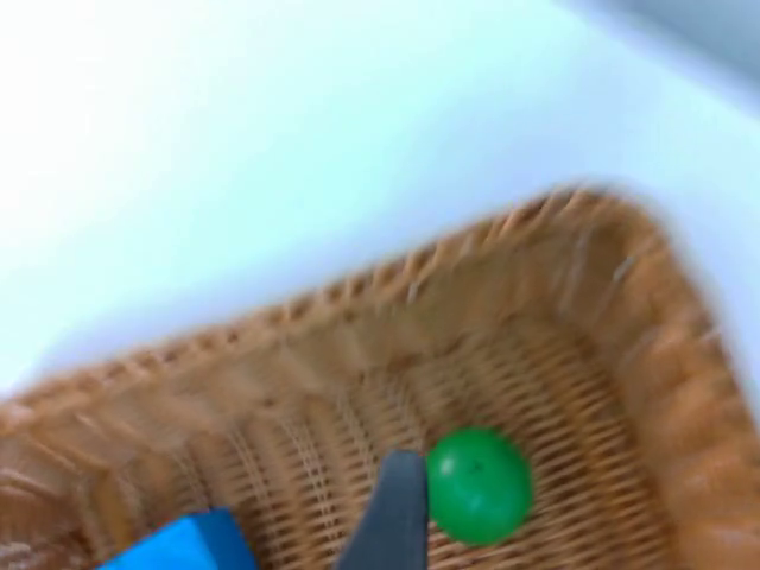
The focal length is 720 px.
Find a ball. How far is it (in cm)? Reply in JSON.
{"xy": [477, 485], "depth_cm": 27.3}
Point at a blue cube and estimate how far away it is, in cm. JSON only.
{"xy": [179, 548], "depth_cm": 25.9}
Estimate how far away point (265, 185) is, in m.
0.340
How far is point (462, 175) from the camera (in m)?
0.337
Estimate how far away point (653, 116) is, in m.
0.336
